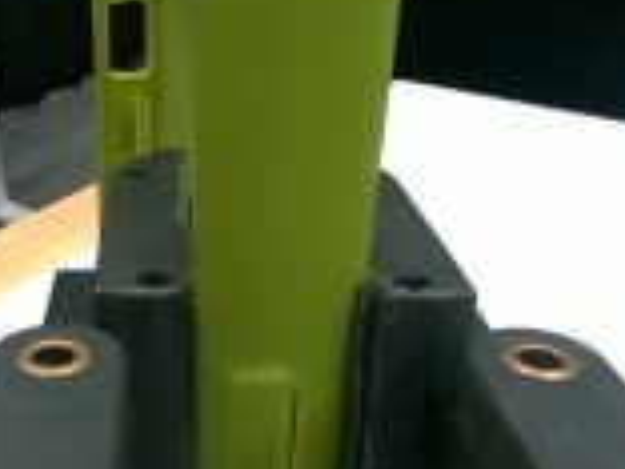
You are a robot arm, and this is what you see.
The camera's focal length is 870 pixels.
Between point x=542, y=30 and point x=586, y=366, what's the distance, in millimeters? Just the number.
946

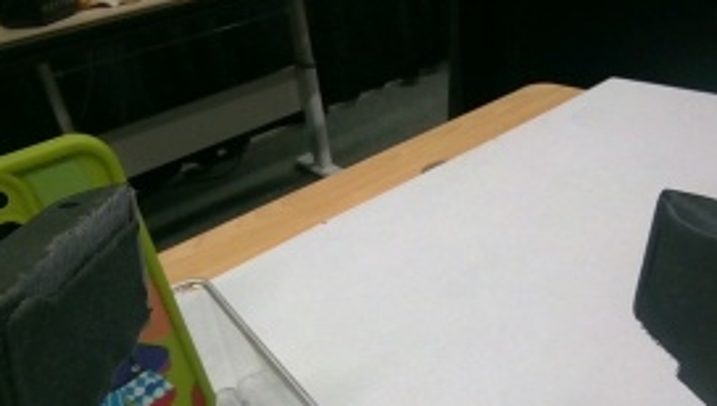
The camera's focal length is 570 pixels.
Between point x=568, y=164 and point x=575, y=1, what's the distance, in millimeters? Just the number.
937

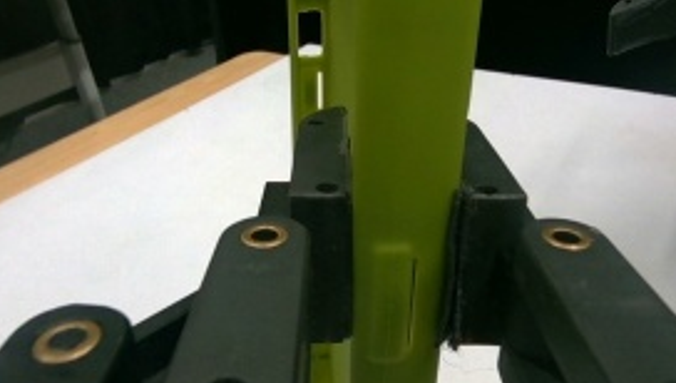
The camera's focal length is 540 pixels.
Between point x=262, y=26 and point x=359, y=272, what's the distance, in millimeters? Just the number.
1509

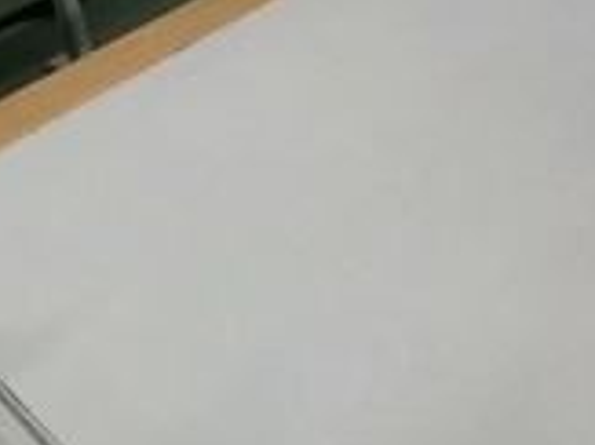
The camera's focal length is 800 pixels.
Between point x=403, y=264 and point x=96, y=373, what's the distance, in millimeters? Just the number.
130

